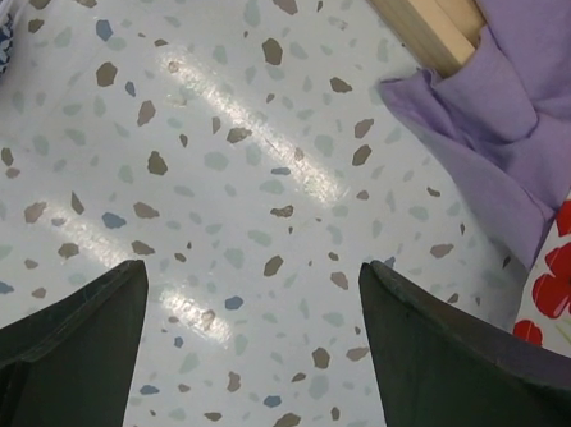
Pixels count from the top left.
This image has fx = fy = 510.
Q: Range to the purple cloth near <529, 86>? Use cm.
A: ~42.7cm
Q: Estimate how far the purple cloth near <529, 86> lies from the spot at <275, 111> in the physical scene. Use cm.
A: ~21.3cm
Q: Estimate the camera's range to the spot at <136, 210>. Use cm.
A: ~39.6cm
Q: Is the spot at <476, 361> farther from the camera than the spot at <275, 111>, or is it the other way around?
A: the spot at <275, 111>
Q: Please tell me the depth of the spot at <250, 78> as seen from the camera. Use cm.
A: ~39.8cm
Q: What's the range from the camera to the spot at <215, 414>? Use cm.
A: ~44.1cm
